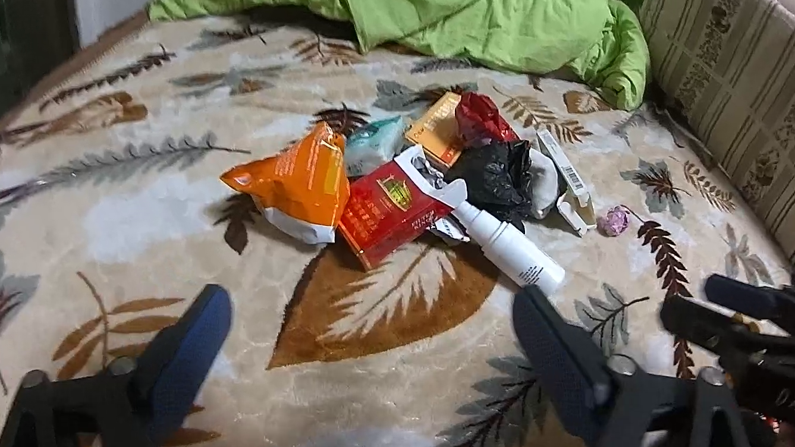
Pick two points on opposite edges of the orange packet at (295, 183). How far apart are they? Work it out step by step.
Actual span ≈ 6.3 cm
Edges: (279, 152), (326, 242)
Span in the image = √((326 − 279)² + (242 − 152)²) = 102 px
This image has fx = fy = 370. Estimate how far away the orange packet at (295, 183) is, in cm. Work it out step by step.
Distance from the camera = focal length × actual span / span in the image = 370 × 6.3 / 102 = 22.9 cm
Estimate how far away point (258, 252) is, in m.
0.235
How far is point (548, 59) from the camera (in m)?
0.643
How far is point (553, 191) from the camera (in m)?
0.304
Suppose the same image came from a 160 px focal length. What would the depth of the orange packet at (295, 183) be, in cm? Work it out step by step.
Distance from the camera = focal length × actual span / span in the image = 160 × 6.3 / 102 = 9.9 cm
